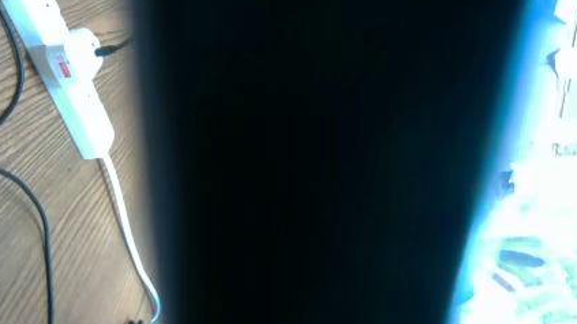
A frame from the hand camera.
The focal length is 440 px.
<question>Tell me if the surface at 8,79 is beyond 320 mm from the camera. Format: JSON</question>
<answer>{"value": true}</answer>
<question>Tell me if the surface at 534,274 is beyond 600 mm from the camera. Format: JSON</question>
<answer>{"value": true}</answer>
<question>Tell me if the surface at 17,228 is beyond 500 mm from the camera. Format: JSON</question>
<answer>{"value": false}</answer>
